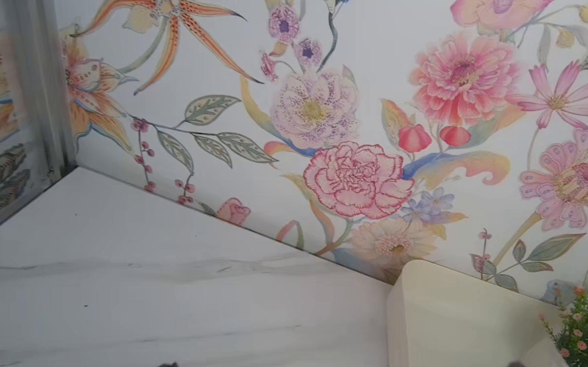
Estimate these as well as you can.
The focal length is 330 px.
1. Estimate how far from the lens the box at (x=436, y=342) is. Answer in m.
About 0.479 m from the camera.
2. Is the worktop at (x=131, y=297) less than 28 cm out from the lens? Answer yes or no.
No.
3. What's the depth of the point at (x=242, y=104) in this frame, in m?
0.463 m.
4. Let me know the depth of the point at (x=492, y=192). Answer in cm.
Somewhere near 43.0 cm.
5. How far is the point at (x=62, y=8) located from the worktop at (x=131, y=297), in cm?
The distance is about 34.3 cm.
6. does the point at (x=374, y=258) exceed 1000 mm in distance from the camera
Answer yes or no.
No.
